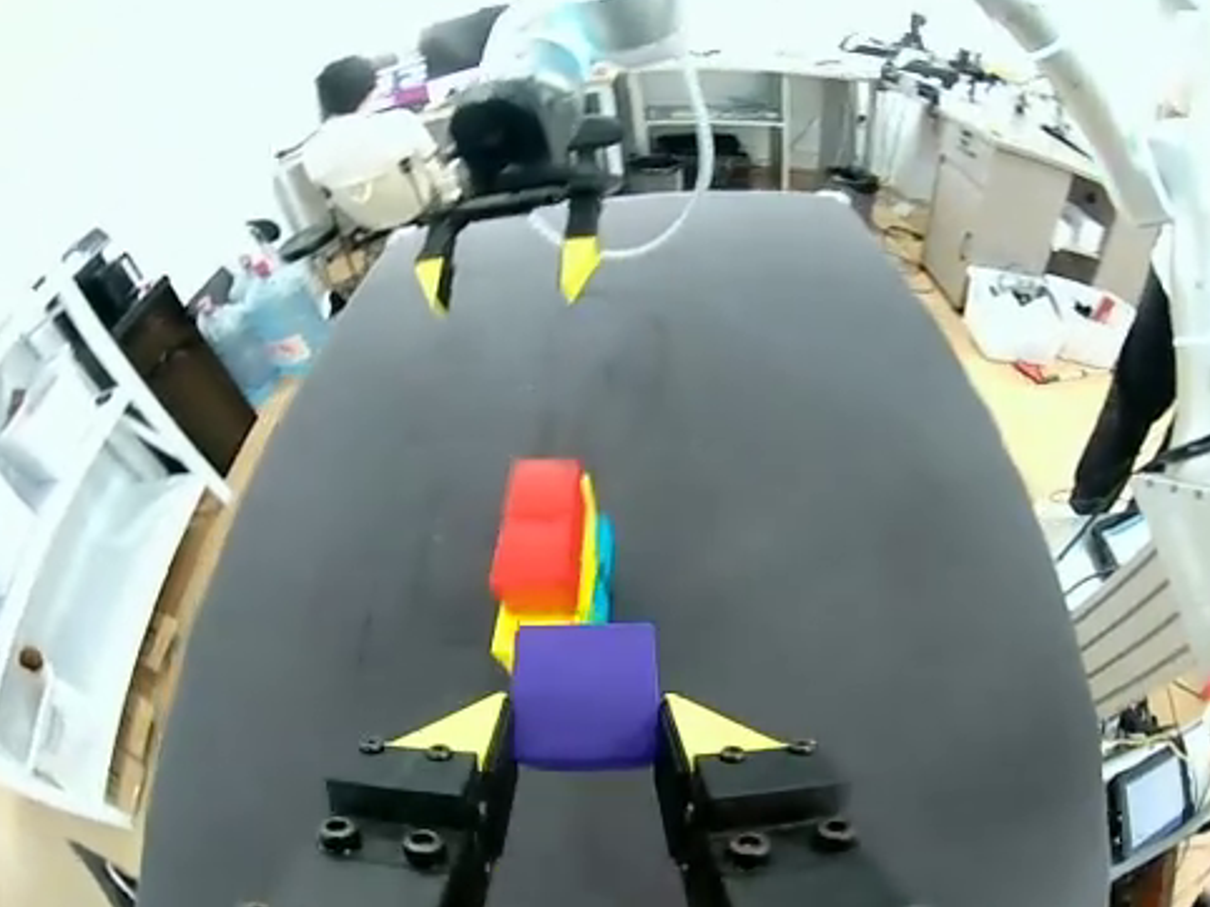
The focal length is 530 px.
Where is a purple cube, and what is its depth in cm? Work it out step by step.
Location: (586, 692)
Edge pixels: (510, 697), (661, 697)
Apparent size = 661 - 510 = 151 px
True size ≈ 3.3 cm
Distance = focal length × true size / apparent size = 530 × 3.3 / 151 = 11.6 cm
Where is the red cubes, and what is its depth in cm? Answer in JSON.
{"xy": [543, 533], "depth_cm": 21.4}
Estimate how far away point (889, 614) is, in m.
0.28
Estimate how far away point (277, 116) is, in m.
1.91
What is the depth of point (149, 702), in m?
1.09
